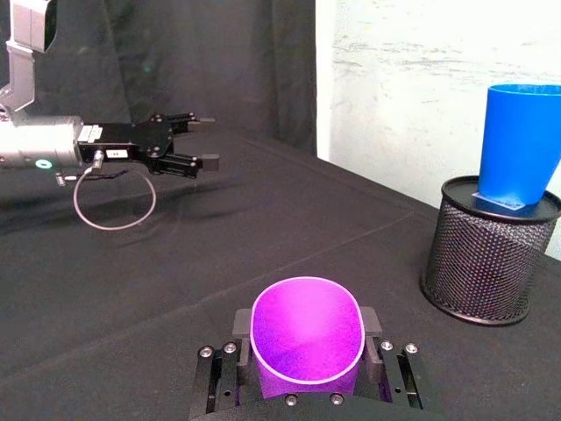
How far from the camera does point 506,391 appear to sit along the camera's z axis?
22.6 cm

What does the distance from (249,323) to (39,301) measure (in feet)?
0.892

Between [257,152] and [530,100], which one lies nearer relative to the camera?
[530,100]

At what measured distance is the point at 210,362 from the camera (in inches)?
5.28

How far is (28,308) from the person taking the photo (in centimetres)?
31.2

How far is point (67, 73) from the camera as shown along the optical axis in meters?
0.685

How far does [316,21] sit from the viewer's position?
951 mm

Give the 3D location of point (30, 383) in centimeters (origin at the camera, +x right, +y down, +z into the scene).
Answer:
(-17.7, 12.2, 24.3)

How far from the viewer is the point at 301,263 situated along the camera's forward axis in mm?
364

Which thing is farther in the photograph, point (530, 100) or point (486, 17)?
point (486, 17)

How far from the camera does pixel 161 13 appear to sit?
733 mm

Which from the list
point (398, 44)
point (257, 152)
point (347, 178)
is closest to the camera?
point (347, 178)

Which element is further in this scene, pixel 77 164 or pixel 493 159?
pixel 77 164

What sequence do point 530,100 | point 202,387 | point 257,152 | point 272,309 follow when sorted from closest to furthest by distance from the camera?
point 202,387 → point 272,309 → point 530,100 → point 257,152

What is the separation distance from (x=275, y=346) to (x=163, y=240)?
0.278 meters

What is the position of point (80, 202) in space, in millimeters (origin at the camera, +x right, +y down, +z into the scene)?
(-298, -13, 512)

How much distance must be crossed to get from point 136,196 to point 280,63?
577 mm

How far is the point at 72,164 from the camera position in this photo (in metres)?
0.374

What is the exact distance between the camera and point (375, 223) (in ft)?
1.429

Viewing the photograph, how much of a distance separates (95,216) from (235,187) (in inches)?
8.11

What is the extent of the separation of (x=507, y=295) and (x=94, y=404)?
30.8 cm

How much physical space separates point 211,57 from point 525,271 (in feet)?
2.557

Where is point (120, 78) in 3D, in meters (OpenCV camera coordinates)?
(-0.344, -0.286, 0.739)
